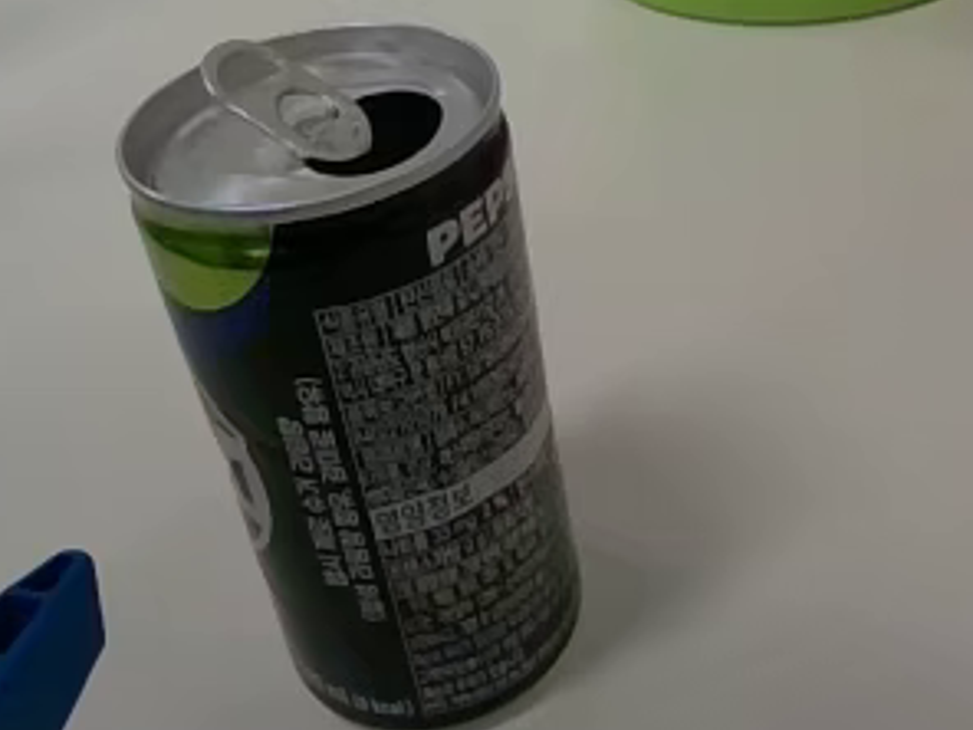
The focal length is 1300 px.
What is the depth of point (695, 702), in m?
0.21
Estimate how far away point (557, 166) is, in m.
0.36
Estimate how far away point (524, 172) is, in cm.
36.0
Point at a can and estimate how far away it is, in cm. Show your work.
Position in the image: (379, 373)
Edge pixels: (202, 407), (539, 353)
Apparent size = sqrt((539 - 202)**2 + (407 - 353)**2) = 341 px
True size ~ 4.8 cm
Depth = focal length * true size / apparent size = 1300 * 4.8 / 341 = 18.3 cm
